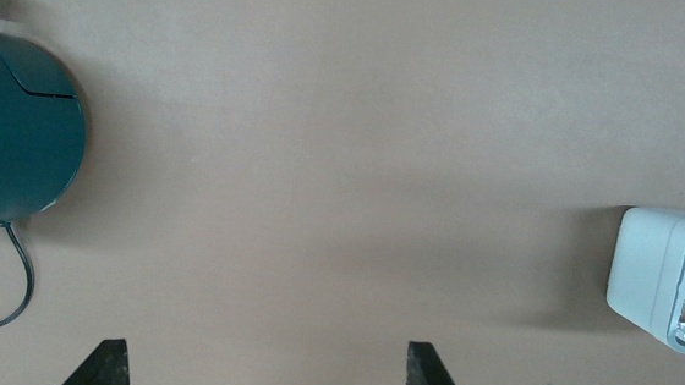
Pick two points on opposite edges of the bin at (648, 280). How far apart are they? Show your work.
Actual size ≈ 14.6 cm
Edge pixels: (645, 208), (645, 330)
Apparent size = 330 - 208 = 122 px
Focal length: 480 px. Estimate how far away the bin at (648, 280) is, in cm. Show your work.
Distance from the camera = focal length · actual size / apparent size = 480 · 14.6 / 122 = 57.4 cm
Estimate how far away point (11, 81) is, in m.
0.464
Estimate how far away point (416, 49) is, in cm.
58.4
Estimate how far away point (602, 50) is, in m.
0.581
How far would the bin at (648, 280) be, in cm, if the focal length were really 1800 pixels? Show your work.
Distance from the camera = focal length · actual size / apparent size = 1800 · 14.6 / 122 = 215.4 cm
